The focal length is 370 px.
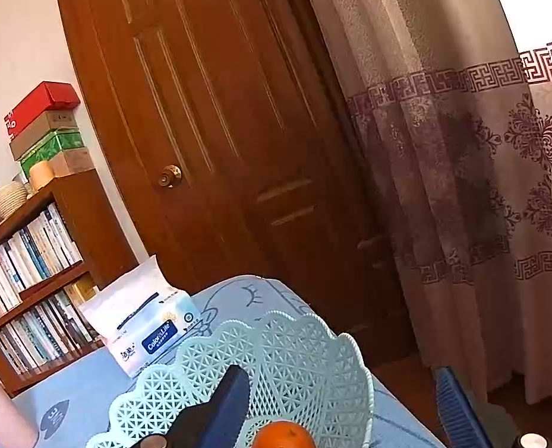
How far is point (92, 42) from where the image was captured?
41.72 inches

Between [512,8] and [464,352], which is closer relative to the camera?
[512,8]

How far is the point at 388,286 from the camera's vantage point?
3.958 ft

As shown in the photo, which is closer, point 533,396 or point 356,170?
point 533,396

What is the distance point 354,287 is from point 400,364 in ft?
1.119

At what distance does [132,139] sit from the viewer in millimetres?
1137

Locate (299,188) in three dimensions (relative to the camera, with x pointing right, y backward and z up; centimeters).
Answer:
(7.3, -115.2, 11.1)

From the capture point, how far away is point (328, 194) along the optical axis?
115.0 cm

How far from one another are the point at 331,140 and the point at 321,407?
0.983 meters

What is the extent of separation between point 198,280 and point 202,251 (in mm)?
109

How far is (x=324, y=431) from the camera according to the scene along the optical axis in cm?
20.3

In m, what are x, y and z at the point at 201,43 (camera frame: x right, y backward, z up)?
(-0.256, -1.058, 0.580)

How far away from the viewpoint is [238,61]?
3.506 ft

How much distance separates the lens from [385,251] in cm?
117.9

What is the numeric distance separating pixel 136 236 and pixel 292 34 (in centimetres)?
83.1

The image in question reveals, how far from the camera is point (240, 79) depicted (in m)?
1.082

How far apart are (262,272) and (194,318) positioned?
771 millimetres

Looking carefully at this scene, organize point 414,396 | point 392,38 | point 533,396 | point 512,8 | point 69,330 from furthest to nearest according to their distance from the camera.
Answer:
1. point 69,330
2. point 414,396
3. point 533,396
4. point 392,38
5. point 512,8

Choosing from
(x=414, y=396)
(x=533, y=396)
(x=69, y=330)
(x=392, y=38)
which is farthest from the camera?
(x=69, y=330)

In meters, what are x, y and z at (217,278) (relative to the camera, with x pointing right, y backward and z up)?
(-0.203, -1.232, -0.181)

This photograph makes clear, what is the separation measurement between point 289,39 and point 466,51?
0.633 meters

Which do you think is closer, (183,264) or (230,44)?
(230,44)

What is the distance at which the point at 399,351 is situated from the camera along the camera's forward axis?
4.103 ft
